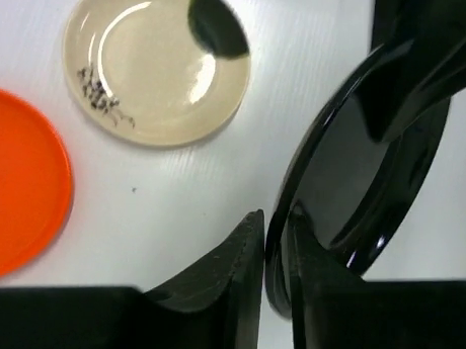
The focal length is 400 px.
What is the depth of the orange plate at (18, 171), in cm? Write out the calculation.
Actual size ≈ 13.0 cm
Edge pixels: (19, 99), (19, 266)
Apparent size = 266 − 99 = 167 px
Depth = focal length × actual size / apparent size = 400 × 13.0 / 167 = 31.1 cm
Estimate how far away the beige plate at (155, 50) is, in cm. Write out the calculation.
Actual size ≈ 15.5 cm
Edge pixels: (63, 57), (249, 57)
Apparent size = 249 − 63 = 186 px
Depth = focal length × actual size / apparent size = 400 × 15.5 / 186 = 33.3 cm
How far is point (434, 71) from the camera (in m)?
0.154
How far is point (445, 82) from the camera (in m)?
0.176
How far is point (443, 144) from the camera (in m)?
0.423
